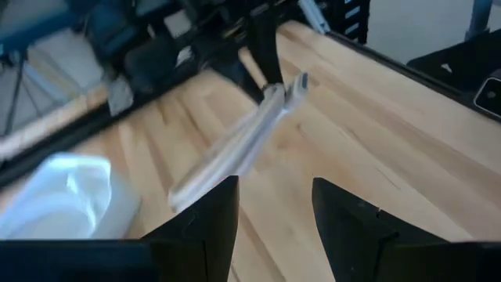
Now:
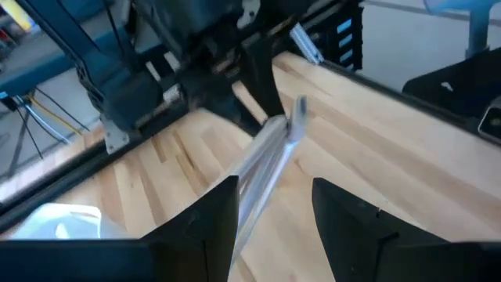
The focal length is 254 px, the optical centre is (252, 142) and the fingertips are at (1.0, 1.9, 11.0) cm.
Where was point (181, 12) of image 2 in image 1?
out of view
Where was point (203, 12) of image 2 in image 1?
out of view
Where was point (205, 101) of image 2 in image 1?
[215, 63]
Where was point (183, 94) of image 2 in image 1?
[195, 55]
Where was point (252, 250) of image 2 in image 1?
[252, 205]
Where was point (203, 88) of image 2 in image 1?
[216, 50]
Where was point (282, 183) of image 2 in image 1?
[281, 146]
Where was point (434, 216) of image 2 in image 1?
[430, 184]
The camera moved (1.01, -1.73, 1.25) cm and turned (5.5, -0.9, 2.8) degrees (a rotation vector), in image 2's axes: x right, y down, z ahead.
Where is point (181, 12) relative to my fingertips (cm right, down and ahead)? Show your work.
In image 1: out of view, so can't triangulate
Depth ≈ 16.7 cm
Right of the camera = (x − centre x) × depth ÷ focal length = (181 − 252) × 16.7 ÷ 254 = -4.7 cm
Down from the camera = (y − centre y) × depth ÷ focal length = (12 − 142) × 16.7 ÷ 254 = -8.5 cm
Offset = (right, down, depth) − fingertips = (-4.7, -8.5, 16.7) − (1.0, 1.9, 11.0) = (-5.7, -10.4, 5.7) cm
If I closed now, would that point be between the fingertips? no
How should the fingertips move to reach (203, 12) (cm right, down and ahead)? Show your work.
In image 1: out of view, so can't triangulate
Depth ≈ 16.9 cm
Right of the camera = (x − centre x) × depth ÷ focal length = (203 − 252) × 16.9 ÷ 254 = -3.3 cm
Down from the camera = (y − centre y) × depth ÷ focal length = (12 − 142) × 16.9 ÷ 254 = -8.6 cm
Offset = (right, down, depth) − fingertips = (-3.3, -8.6, 16.9) − (1.0, 1.9, 11.0) = (-4.3, -10.5, 5.9) cm
If I closed now, would that point be between the fingertips? no
